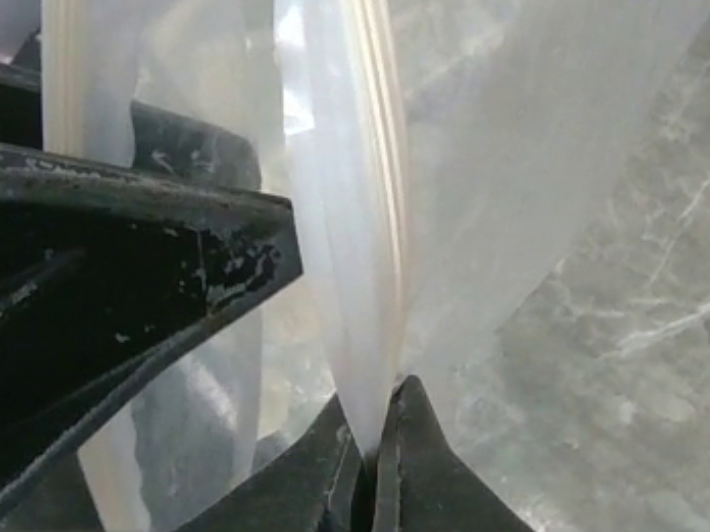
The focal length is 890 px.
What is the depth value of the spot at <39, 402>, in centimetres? Depth: 12.5 centimetres.
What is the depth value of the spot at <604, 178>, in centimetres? Depth: 31.9 centimetres.
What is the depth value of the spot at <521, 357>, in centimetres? Depth: 32.6 centimetres.
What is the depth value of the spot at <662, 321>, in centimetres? Depth: 30.4 centimetres.
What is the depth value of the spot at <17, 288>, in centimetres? Depth: 11.6 centimetres.
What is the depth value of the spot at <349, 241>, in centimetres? Depth: 12.1 centimetres.
